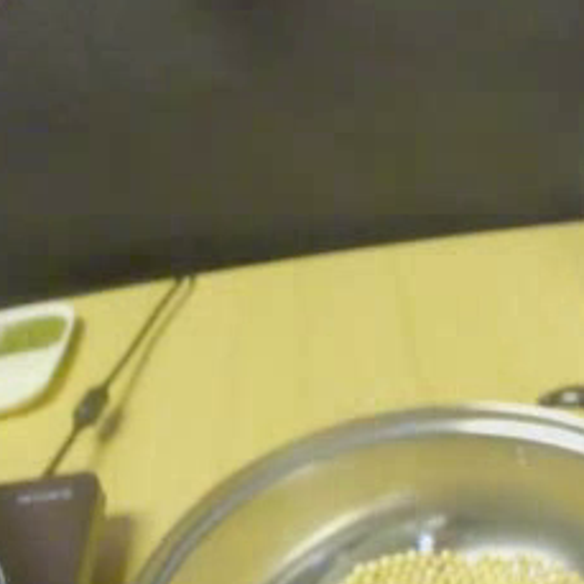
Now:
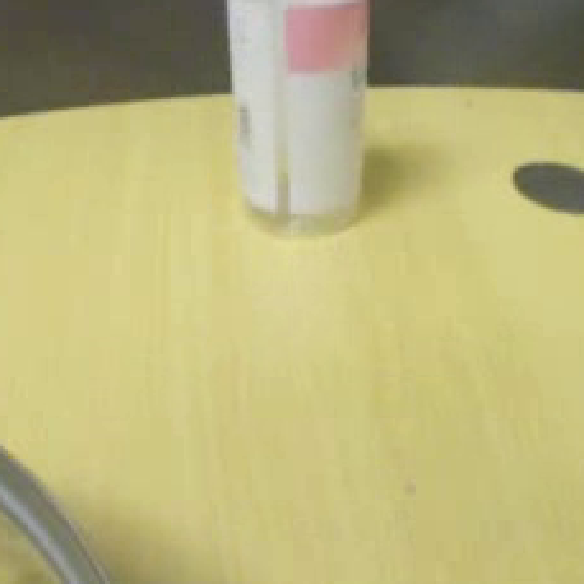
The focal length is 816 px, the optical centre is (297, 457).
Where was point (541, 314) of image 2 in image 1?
out of view
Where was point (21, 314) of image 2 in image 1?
[486, 385]
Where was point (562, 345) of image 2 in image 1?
out of view
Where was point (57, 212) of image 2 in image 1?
[473, 317]
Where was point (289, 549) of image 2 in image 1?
out of view
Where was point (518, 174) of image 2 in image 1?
out of view
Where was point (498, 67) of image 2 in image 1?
out of view
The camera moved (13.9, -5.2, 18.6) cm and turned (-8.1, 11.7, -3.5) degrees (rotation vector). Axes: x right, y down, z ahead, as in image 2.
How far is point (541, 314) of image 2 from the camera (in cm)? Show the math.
Match in image 1: out of view, so can't triangulate
Estimated depth ≈ 32.6 cm
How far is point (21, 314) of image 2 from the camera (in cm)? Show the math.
Match in image 1: (486, 385)
Lens distortion: too large to triangulate
Estimated depth ≈ 32.9 cm
